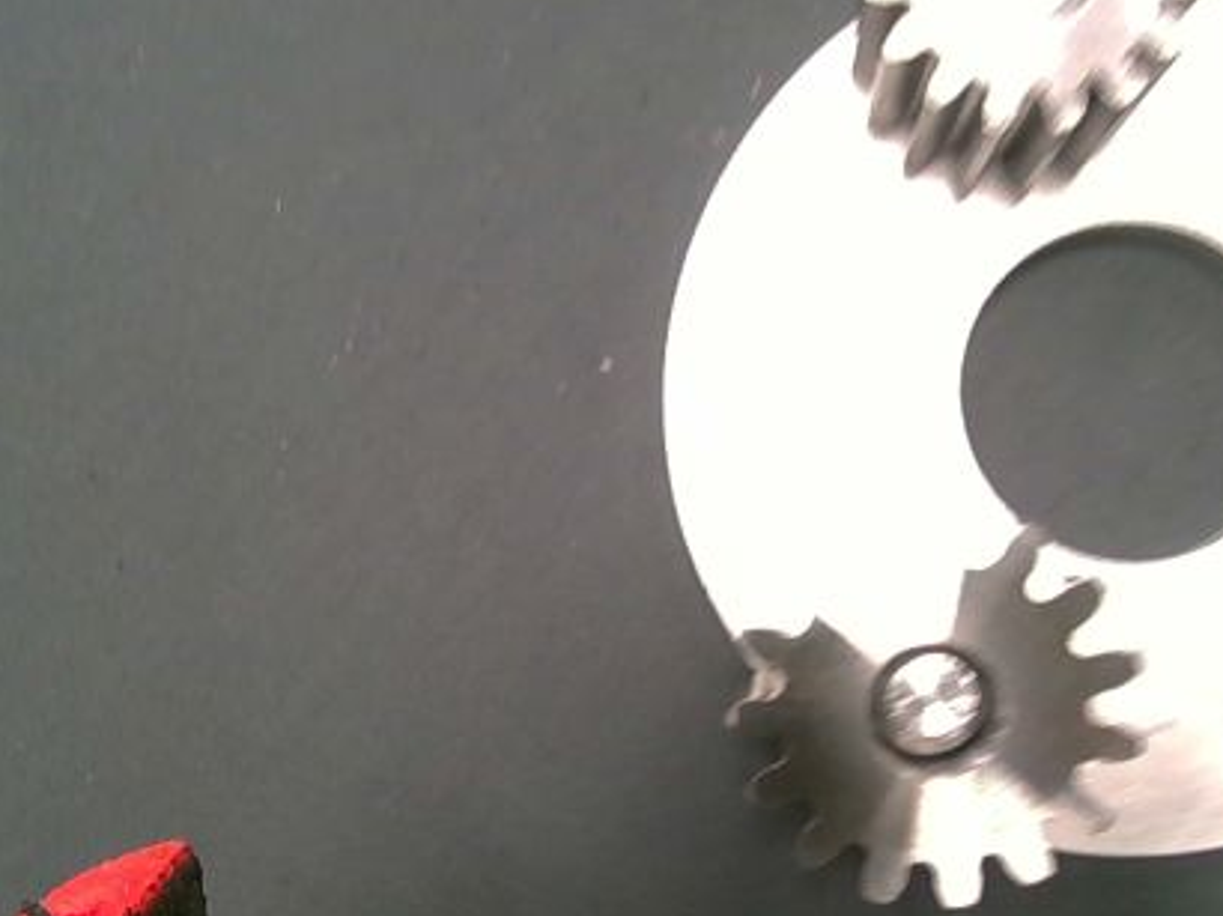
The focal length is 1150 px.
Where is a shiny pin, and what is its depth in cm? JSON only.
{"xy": [929, 702], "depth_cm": 15.1}
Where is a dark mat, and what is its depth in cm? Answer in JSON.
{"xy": [204, 389], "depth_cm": 19.4}
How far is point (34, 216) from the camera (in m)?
0.197
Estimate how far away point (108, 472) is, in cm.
19.6
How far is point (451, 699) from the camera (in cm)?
19.2
